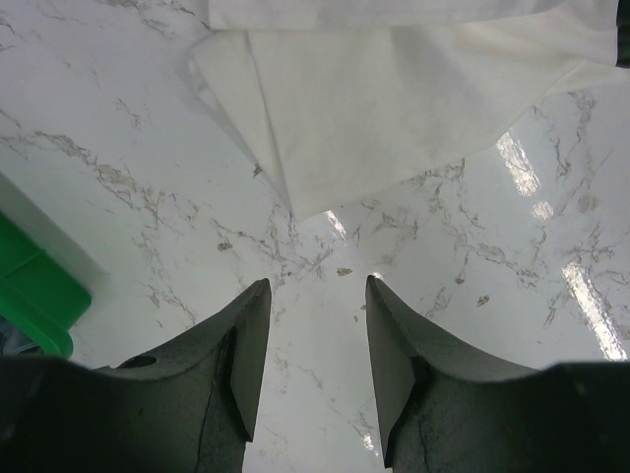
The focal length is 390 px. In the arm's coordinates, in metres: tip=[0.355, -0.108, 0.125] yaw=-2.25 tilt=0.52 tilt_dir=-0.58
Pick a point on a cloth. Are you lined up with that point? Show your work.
Cloth: at (346, 112)
Going straight down, the gripper lands at: (327, 205)
Gap right in the picture: about 0.011 m
Gap up in the picture: about 0.058 m
Picture right, in the arm's axes = (cos(yaw), sin(yaw)) = (cos(-2.25), sin(-2.25)) = (-0.628, -0.778)
Picture up, in the arm's axes = (-sin(yaw), cos(yaw)) = (0.778, -0.628)
Move = gap right * picture right + gap up * picture up = 0.011 * (-0.628, -0.778) + 0.058 * (0.778, -0.628) = (0.038, -0.045) m
Target = tip + move = (0.355, -0.108) + (0.038, -0.045) = (0.393, -0.153) m
Distance to move = sqrt(0.038^2 + (-0.045)^2) = 0.059 m
Lined up (within 0.02 m)? 0.059 >= 0.02, so no
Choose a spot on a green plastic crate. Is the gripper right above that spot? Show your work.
Green plastic crate: at (42, 300)
Going straight down, the gripper lands at: (327, 205)
Gap right in the picture: about -0.179 m
Gap up in the picture: about -0.052 m
Picture right, in the arm's axes = (cos(yaw), sin(yaw)) = (cos(-2.25), sin(-2.25)) = (-0.628, -0.778)
Picture up, in the arm's axes = (-sin(yaw), cos(yaw)) = (0.778, -0.628)
Move = gap right * picture right + gap up * picture up = -0.179 * (-0.628, -0.778) + (-0.052) * (0.778, -0.628) = (0.072, 0.172) m
Target = tip + move = (0.355, -0.108) + (0.072, 0.172) = (0.427, 0.064) m
Distance to move = sqrt(0.072^2 + 0.172^2) = 0.186 m
Lined up (within 0.02 m)? 0.186 >= 0.02, so no
